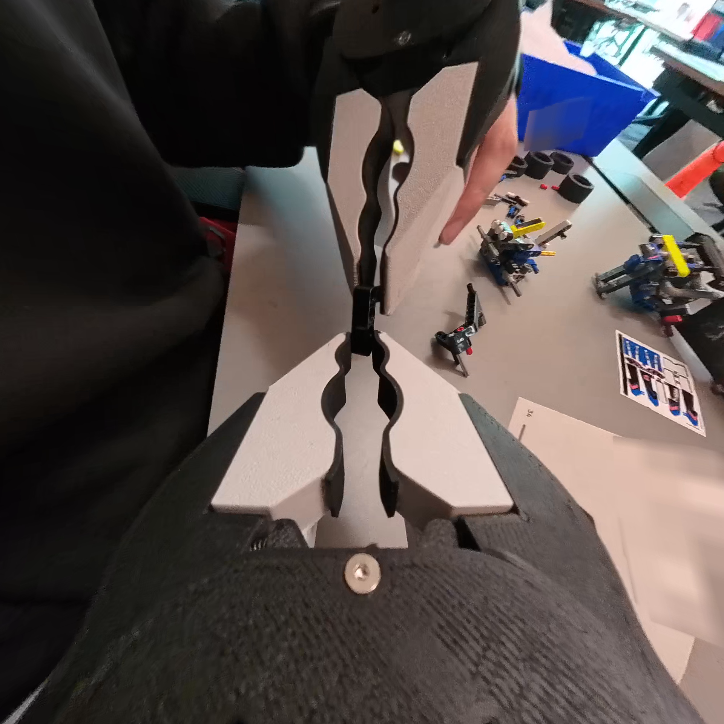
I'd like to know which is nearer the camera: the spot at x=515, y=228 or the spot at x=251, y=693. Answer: The spot at x=251, y=693 is in front.
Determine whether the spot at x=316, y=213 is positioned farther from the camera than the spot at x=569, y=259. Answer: No
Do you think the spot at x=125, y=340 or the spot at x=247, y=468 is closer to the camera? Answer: Looks like the spot at x=247, y=468.
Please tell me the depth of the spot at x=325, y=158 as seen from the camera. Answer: That's 144 mm.
